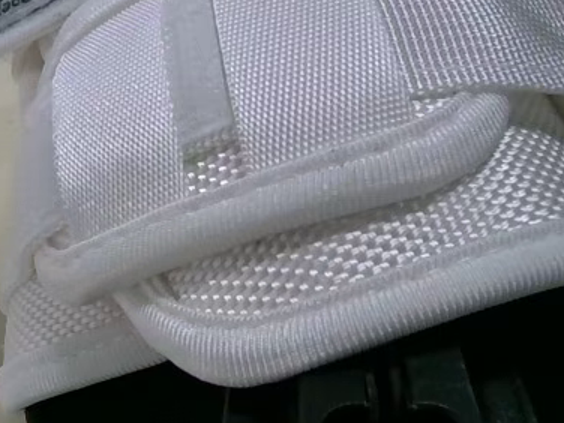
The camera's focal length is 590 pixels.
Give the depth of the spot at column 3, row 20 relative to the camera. 8.7 cm
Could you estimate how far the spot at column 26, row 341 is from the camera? 8.3 cm
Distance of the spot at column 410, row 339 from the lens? 6.1 cm
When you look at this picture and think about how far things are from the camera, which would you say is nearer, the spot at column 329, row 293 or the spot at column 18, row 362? The spot at column 329, row 293
